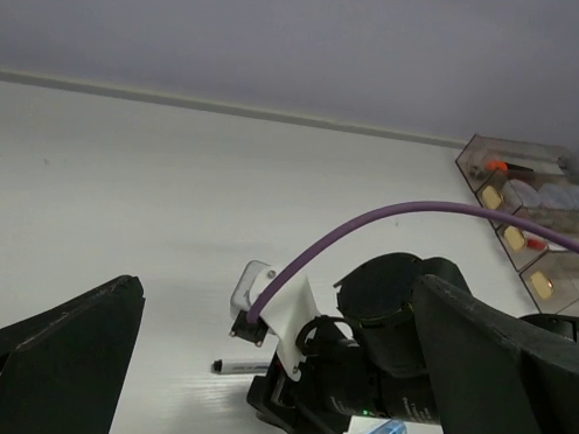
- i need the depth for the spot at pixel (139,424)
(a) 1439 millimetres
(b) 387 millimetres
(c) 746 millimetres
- (b) 387 millimetres
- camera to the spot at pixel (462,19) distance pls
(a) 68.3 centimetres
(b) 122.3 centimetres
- (a) 68.3 centimetres
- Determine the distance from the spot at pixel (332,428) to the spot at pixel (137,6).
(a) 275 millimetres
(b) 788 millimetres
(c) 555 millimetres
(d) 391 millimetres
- (c) 555 millimetres
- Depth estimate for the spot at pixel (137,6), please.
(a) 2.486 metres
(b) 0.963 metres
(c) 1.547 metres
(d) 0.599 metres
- (d) 0.599 metres
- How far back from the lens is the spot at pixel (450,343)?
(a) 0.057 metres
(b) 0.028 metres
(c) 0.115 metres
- (c) 0.115 metres
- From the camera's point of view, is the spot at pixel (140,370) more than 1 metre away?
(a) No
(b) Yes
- (a) No
